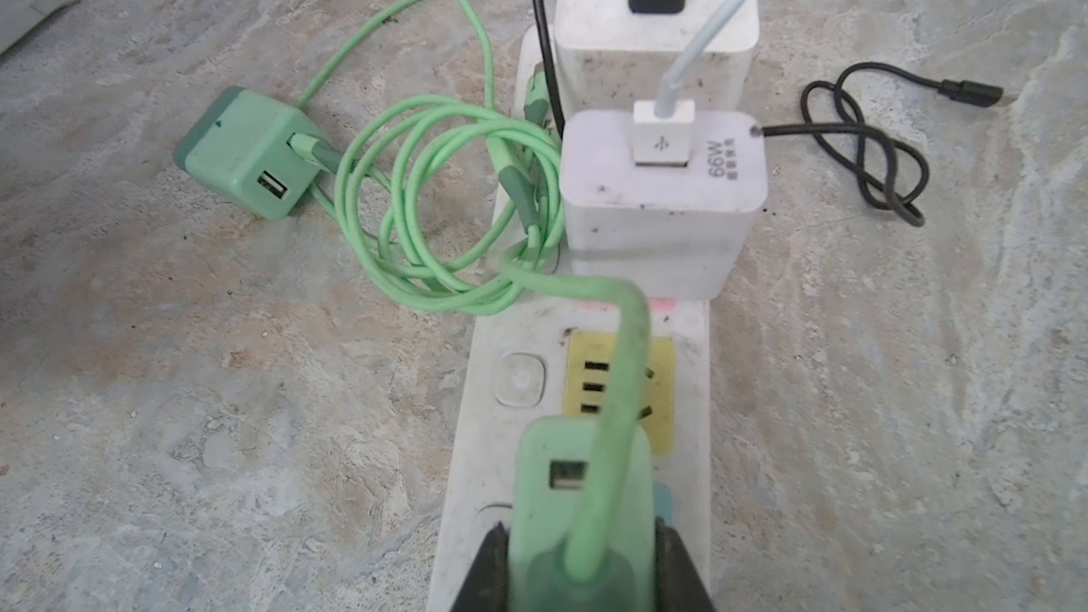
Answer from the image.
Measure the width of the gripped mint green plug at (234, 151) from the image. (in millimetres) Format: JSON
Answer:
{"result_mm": 51}
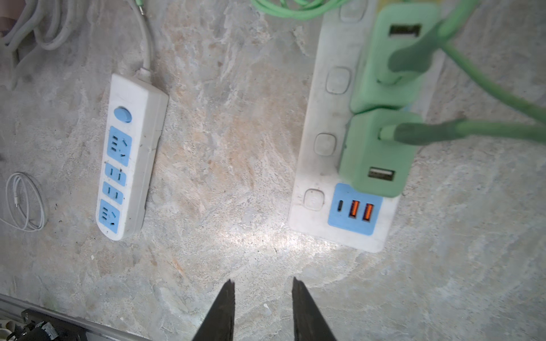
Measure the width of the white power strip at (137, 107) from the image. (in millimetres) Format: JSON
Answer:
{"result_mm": 59}
